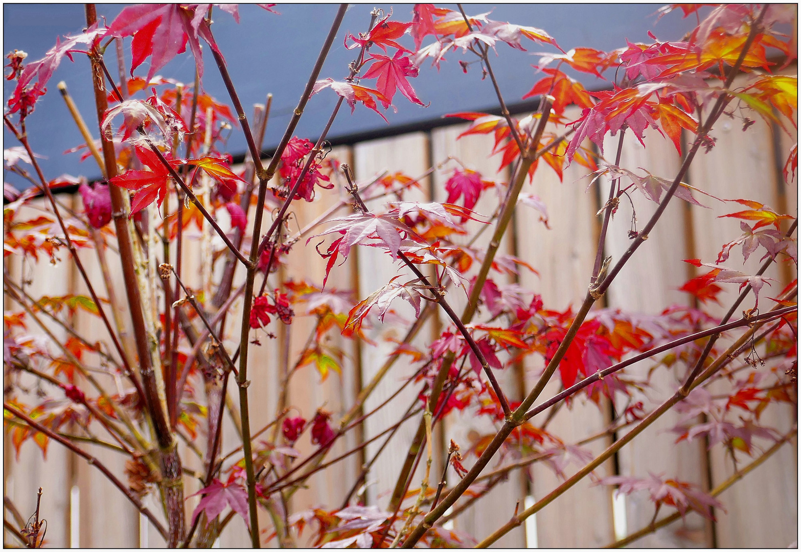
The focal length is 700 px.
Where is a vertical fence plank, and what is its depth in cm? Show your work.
Pixel: (777, 474)
Edge pixels: (735, 83), (761, 545)
Apparent size = √((761 - 735)² + (545 - 83)²) = 463 px
Actual size ≈ 64.5 cm
Depth = focal length × actual size / apparent size = 700 × 64.5 / 463 = 97.5 cm
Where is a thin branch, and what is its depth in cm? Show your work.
Pixel: (253, 252)
Edge pixels: (253, 545), (341, 8)
Apparent size = √((341 - 253)² + (545 - 8)²) = 544 px
Actual size ≈ 42.9 cm
Depth = focal length × actual size / apparent size = 700 × 42.9 / 544 = 55.2 cm
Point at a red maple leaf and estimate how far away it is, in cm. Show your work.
Pixel: (580, 60)
Edge pixels: (540, 59), (611, 61)
Apparent size = √((611 - 540)² + (61 - 59)²) = 71 px
Actual size ≈ 7.0 cm
Depth = focal length × actual size / apparent size = 700 × 7.0 / 71 = 69.0 cm
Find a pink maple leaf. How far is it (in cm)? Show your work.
Pixel: (222, 500)
Edge pixels: (189, 495), (247, 498)
Apparent size = √((247 - 189)² + (498 - 495)²) = 58 px
Actual size ≈ 5.6 cm
Depth = focal length × actual size / apparent size = 700 × 5.6 / 58 = 67.6 cm
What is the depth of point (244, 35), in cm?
107.3
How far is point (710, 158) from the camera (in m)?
1.008
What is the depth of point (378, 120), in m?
1.185
